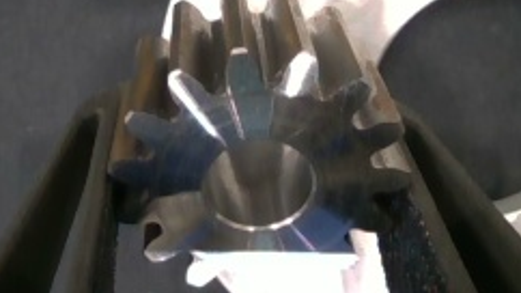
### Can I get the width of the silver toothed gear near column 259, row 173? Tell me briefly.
Best guess: 39 mm.

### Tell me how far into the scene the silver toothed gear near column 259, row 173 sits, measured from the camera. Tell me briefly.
About 100 mm.

